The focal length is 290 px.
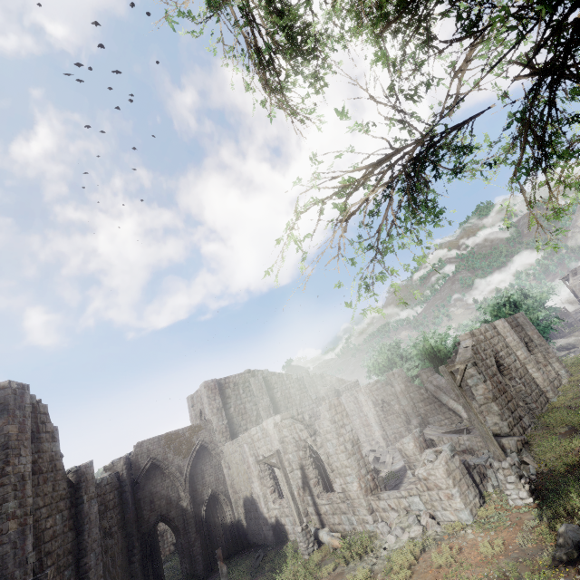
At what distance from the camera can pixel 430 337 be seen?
35.2 meters

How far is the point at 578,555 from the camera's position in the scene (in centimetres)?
680

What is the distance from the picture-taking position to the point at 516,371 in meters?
18.8

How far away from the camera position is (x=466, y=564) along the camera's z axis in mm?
8102

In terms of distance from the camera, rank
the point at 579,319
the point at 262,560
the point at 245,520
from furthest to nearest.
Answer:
the point at 579,319
the point at 245,520
the point at 262,560

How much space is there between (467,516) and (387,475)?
10.6 metres

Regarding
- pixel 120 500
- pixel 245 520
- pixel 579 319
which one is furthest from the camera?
pixel 579 319

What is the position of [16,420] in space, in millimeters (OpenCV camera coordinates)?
(-12300, 5895, 13055)

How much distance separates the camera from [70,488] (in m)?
15.5

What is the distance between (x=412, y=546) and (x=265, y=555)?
1271 centimetres

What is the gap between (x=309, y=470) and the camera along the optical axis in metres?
16.9

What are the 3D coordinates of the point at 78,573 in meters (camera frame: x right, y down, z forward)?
(-10.36, 13.86, 14.20)

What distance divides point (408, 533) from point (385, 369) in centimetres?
3578

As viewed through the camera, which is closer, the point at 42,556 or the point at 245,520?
the point at 42,556

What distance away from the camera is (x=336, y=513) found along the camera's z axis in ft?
49.7

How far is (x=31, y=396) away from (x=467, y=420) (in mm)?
28519

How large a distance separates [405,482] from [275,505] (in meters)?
8.94

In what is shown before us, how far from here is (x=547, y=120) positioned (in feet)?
6.88

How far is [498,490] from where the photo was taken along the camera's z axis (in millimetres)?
10992

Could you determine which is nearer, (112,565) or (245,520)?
(112,565)

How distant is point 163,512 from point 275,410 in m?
12.5

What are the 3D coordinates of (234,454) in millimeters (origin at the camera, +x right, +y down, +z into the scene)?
(-4616, 13621, 24016)

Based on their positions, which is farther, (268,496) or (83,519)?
(268,496)
